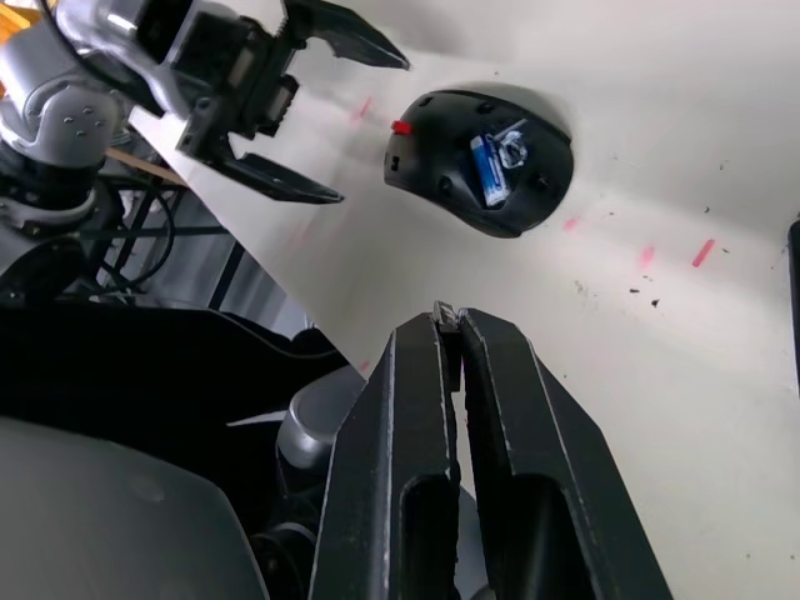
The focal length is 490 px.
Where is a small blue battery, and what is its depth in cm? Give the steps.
Position in the image: (484, 150)
Endpoints: (479, 136), (500, 204)
Apparent span = √((500 − 479)² + (204 − 136)²) = 71 px
True span ≈ 3.2 cm
Depth = focal length × true span ÷ apparent span = 490 × 3.2 ÷ 71 = 22.1 cm
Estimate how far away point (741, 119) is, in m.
0.18
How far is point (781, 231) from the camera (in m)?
0.16
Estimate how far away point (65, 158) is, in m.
0.31
